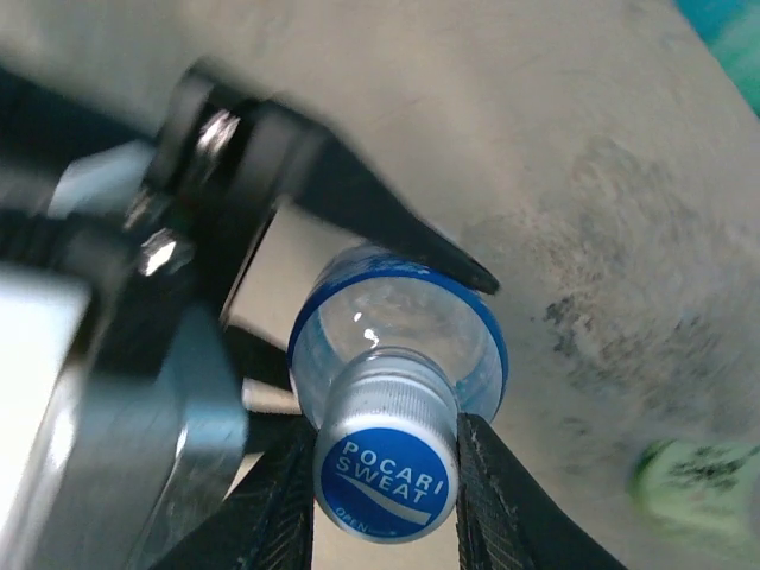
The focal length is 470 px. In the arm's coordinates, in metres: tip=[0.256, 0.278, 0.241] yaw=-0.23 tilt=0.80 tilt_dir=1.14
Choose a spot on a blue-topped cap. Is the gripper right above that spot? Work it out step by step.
Blue-topped cap: pixel (384, 476)
Going straight down, the gripper lands at: (321, 429)
Offset right in the image ≈ -0.002 m
Offset up in the image ≈ -0.006 m
Image right, in the arm's axes = (cos(yaw), sin(yaw)) = (cos(-0.23), sin(-0.23)) = (0.974, -0.228)
Image up, in the arm's axes = (-sin(yaw), cos(yaw)) = (0.228, 0.974)
Move = offset right * image right + offset up * image up = -0.002 * (0.974, -0.228) + (-0.006) * (0.228, 0.974) = (-0.003, -0.005) m
New position = tip + move = (0.256, 0.278) + (-0.003, -0.005) = (0.253, 0.273) m
Length of the move = sqrt((-0.003)^2 + (-0.005)^2) = 0.006 m
Lined up (within 0.02 m)? 0.006 < 0.02, so yes
